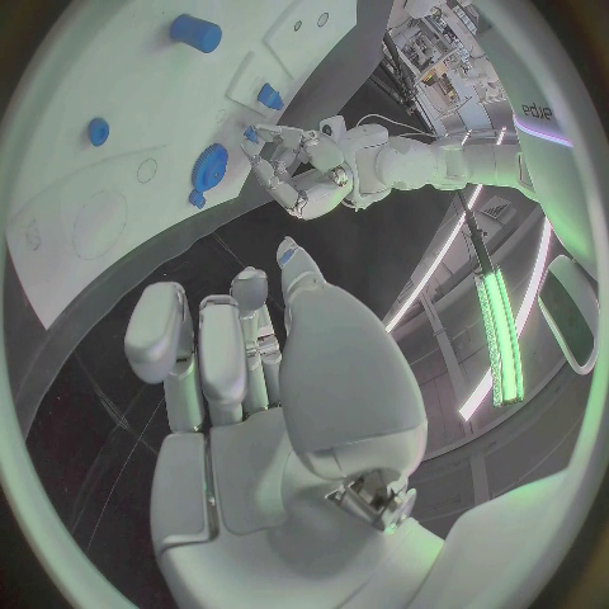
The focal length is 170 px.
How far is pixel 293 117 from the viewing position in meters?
0.299

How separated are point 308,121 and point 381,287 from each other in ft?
3.189

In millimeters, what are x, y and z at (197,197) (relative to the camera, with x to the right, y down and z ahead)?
(-148, -125, 206)

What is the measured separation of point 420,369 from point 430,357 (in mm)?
214

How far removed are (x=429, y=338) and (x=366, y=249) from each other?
2019 millimetres

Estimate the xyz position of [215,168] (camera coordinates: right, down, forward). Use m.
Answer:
(-0.115, -0.149, 0.190)

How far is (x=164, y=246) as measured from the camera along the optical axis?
0.223m

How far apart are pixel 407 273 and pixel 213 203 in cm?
123.2

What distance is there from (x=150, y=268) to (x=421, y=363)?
291.3 centimetres

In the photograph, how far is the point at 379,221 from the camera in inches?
36.93

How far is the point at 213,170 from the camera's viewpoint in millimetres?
191

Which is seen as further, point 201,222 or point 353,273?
point 353,273

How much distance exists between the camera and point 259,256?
96.9cm

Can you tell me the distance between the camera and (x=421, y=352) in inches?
84.09

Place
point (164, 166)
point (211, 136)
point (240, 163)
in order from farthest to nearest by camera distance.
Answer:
point (240, 163) → point (211, 136) → point (164, 166)

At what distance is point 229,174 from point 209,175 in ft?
0.302

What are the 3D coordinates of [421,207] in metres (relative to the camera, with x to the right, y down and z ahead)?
(0.815, -0.508, 0.885)

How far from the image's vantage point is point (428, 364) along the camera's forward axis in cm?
200.0

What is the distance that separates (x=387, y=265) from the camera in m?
1.052

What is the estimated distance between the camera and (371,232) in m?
0.966

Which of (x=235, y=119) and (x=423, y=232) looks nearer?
(x=235, y=119)

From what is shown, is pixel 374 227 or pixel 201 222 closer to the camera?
pixel 201 222

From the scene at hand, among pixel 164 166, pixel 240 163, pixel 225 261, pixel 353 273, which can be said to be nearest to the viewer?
pixel 164 166
